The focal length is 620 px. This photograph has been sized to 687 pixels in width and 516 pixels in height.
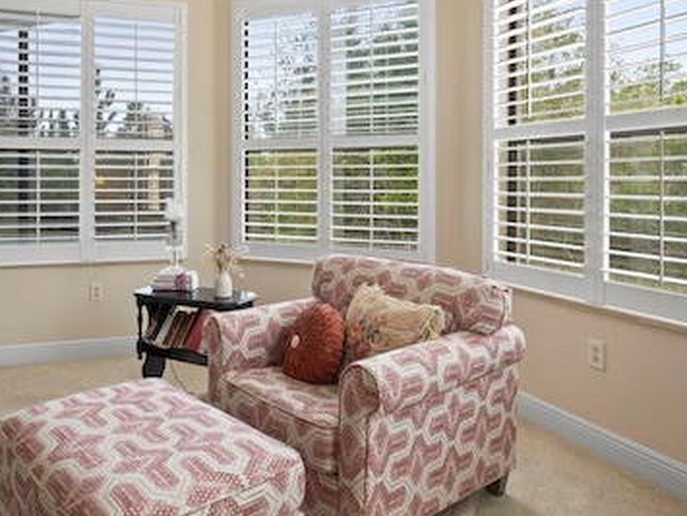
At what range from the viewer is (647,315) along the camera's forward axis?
2.80 metres

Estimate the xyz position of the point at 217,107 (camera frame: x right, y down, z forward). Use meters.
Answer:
(-0.89, -1.07, 4.21)

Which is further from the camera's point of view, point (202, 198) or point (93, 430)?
point (202, 198)

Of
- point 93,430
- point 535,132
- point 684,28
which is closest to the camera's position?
point 93,430

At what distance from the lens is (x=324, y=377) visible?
2374 millimetres

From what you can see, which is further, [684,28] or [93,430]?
[684,28]

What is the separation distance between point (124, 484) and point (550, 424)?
7.70 ft

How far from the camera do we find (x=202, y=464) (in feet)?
5.22

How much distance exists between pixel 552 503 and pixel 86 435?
68.9 inches

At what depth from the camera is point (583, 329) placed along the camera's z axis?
10.1 feet

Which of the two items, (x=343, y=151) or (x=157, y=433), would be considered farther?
(x=343, y=151)

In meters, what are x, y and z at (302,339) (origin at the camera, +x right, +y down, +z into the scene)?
(-0.17, 0.30, 2.43)

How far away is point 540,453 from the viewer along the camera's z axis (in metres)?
3.03

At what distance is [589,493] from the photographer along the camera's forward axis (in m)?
2.69

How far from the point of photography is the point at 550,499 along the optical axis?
8.57 feet

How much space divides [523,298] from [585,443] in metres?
0.70

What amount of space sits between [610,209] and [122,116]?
2.88 metres

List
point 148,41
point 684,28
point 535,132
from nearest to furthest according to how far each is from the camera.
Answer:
point 684,28
point 535,132
point 148,41

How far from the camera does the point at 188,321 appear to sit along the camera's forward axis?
133 inches

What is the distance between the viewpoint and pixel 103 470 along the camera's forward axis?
4.94 feet

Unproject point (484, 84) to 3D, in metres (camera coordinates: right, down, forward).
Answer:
(0.76, -0.97, 3.50)

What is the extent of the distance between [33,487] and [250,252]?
273 centimetres

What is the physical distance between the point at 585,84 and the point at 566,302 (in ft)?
3.31
